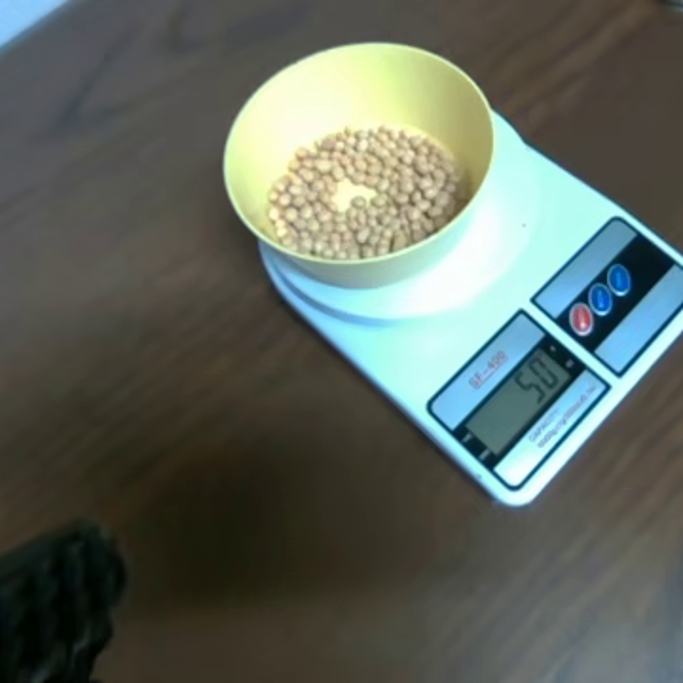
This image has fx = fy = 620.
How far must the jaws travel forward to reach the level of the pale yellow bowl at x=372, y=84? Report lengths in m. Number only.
0.264
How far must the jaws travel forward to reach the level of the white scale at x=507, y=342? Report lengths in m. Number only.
0.189
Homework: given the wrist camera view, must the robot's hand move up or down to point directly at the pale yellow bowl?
up
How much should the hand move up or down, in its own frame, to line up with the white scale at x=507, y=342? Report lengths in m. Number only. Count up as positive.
-0.055
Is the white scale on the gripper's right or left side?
right
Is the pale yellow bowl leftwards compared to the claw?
yes
